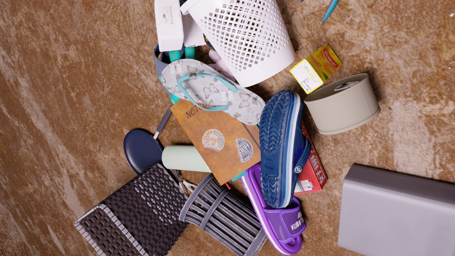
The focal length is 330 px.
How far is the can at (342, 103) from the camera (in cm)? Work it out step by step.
Endpoints: (311, 117), (374, 92)
Physical span ~ 13.2 cm
Span in pixels = sqrt((374 - 311)**2 + (117 - 92)**2) = 68 px
Depth = focal length * physical span / span in pixels = 330 * 13.2 / 68 = 64.1 cm
